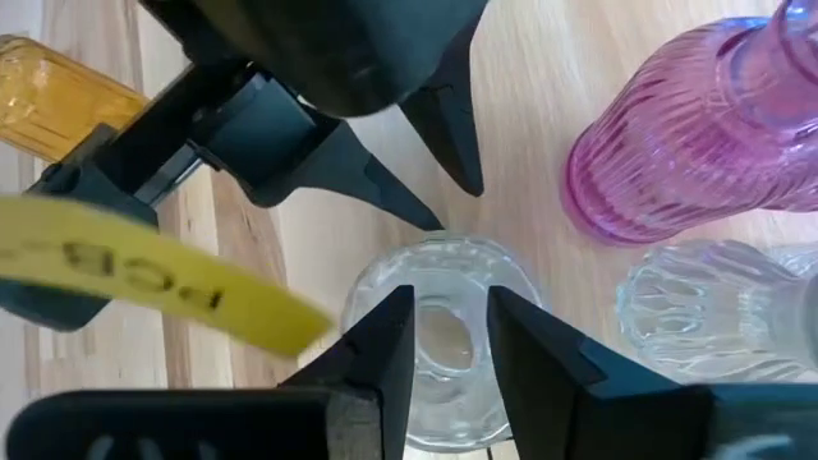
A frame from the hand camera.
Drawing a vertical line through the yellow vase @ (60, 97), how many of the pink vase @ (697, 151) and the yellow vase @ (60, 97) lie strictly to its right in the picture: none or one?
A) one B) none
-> A)
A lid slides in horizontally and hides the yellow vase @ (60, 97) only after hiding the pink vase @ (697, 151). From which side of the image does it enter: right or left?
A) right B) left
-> A)
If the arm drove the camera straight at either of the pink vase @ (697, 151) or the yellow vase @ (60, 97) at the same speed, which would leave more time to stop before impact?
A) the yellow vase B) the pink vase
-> A)
